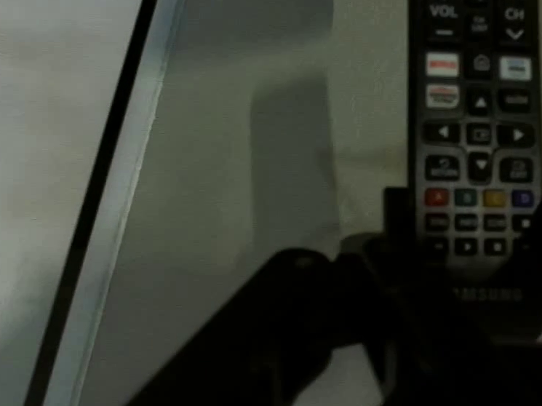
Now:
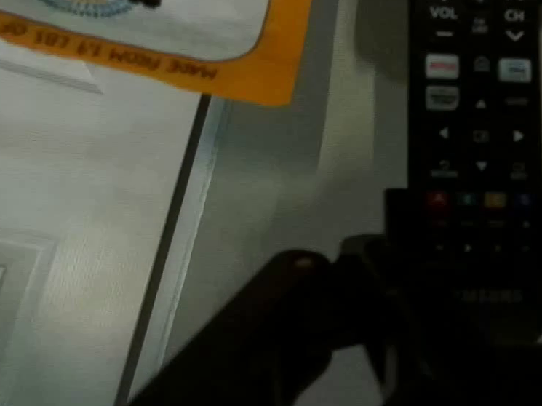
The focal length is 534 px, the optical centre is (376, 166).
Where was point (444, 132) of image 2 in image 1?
moved
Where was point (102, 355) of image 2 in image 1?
[29, 273]
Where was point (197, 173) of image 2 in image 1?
[144, 82]
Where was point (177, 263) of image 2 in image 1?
[123, 170]
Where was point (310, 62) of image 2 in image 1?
out of view
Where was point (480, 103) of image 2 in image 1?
moved
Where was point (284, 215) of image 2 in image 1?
[288, 80]
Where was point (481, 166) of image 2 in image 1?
moved
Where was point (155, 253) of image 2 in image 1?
[90, 166]
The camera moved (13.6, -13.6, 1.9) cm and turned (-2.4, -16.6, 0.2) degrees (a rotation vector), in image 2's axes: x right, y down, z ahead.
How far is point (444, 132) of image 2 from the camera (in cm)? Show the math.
Match in image 1: it moved, so can't triangulate
Depth ≈ 16.0 cm
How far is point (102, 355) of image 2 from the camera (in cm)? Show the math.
Match in image 1: (29, 273)
Lens distortion: small
Without the rotation = (29, 273) rotated by (2.4, 16.6, -0.2) degrees = (220, 239)
Disparity in x = 220 - 102 = 118 px
Pixels from centre = 220 - 376 = -156 px
Depth = (focal length * move right - pixels from centre * move ahead) / disparity = (534 * 13.6 - (-156) * 1.9) / 118 = (7262.4 - (-296.4)) / 118 = 7558.8 / 118 = 64.1 cm
